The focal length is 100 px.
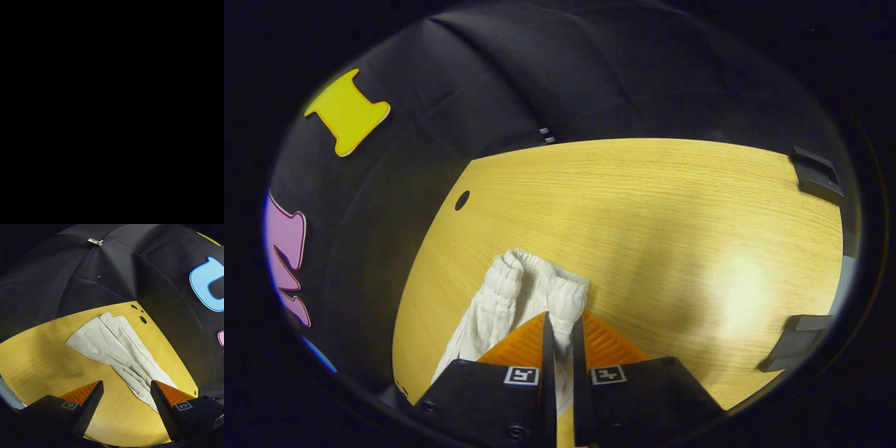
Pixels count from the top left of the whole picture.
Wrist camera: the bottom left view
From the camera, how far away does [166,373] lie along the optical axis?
1.184 feet

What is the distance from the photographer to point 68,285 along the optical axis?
473 mm

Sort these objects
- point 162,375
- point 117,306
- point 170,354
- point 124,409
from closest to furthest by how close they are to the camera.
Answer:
point 124,409, point 162,375, point 117,306, point 170,354

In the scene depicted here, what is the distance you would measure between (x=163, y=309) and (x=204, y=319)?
267mm

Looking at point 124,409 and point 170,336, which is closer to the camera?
point 124,409

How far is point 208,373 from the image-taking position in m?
0.440

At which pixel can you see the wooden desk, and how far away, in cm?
(44, 355), 15.6 cm

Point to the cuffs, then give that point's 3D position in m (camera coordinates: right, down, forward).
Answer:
(101, 325), at (-0.031, -0.035, 0.286)

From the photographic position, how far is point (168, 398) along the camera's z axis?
0.231 ft

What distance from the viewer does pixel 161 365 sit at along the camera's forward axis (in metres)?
0.399

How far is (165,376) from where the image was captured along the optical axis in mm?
345

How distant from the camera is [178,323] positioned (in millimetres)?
507

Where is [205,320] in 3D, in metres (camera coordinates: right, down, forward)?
(0.497, -0.104, 0.357)

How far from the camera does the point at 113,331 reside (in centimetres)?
30.2

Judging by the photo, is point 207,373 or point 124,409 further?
point 207,373

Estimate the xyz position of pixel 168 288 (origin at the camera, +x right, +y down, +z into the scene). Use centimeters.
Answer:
(30.2, -31.0, 42.7)

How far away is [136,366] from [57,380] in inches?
8.54

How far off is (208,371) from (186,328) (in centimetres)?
45.8

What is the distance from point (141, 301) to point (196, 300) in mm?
359
